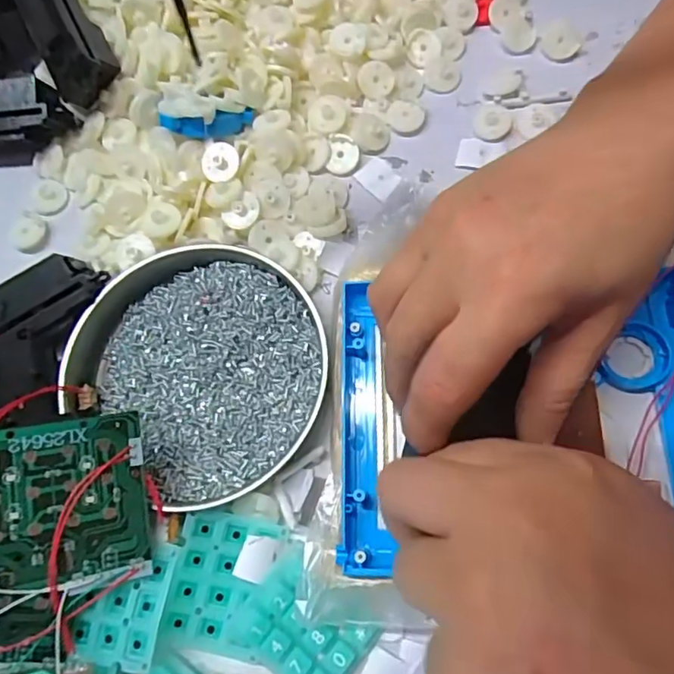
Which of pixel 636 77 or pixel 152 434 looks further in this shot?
pixel 152 434

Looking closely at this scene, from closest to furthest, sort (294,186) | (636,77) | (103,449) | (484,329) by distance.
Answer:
(484,329) → (636,77) → (103,449) → (294,186)

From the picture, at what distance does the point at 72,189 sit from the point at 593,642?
358mm

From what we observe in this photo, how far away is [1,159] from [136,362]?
7.03 inches

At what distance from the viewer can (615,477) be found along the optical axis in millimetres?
142

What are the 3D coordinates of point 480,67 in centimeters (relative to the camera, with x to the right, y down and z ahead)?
(9.2, -17.4, 34.3)

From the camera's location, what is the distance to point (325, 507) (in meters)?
0.252

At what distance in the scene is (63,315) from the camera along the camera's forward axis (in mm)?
291

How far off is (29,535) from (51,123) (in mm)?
243

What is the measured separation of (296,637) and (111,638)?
0.081 metres

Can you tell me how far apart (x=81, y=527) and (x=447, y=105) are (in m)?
0.308

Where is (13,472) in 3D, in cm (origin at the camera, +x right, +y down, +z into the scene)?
(-13.7, 5.7, 23.8)

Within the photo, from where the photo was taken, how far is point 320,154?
0.332m

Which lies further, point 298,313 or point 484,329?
point 298,313

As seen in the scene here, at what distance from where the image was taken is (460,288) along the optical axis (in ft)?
0.575

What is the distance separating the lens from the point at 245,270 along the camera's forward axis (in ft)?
0.997

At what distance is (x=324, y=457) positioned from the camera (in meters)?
0.283

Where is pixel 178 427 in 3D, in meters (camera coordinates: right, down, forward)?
(-0.083, 0.047, 0.293)

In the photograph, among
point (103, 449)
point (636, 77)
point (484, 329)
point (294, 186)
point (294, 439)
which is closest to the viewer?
point (484, 329)

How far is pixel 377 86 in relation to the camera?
337 millimetres

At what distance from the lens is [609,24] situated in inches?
13.56

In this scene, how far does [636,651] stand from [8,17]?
1.495 feet

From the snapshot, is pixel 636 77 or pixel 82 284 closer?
pixel 636 77
